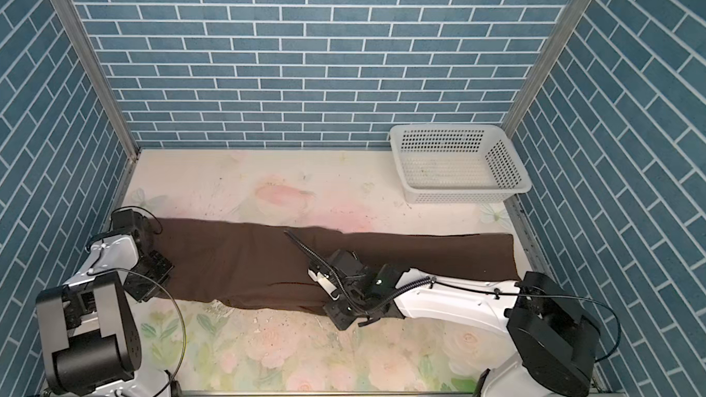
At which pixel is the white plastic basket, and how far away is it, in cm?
(454, 163), 120.2 cm
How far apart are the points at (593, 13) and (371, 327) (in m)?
0.879
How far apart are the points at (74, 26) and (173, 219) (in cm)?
53.4
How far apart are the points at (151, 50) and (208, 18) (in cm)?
18.3
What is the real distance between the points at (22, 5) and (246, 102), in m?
0.551
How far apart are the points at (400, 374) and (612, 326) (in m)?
0.463
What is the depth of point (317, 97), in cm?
111.5
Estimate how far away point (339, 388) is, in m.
0.794
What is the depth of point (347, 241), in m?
0.996
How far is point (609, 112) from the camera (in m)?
0.815
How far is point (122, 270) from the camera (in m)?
0.491
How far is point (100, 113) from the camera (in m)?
1.091
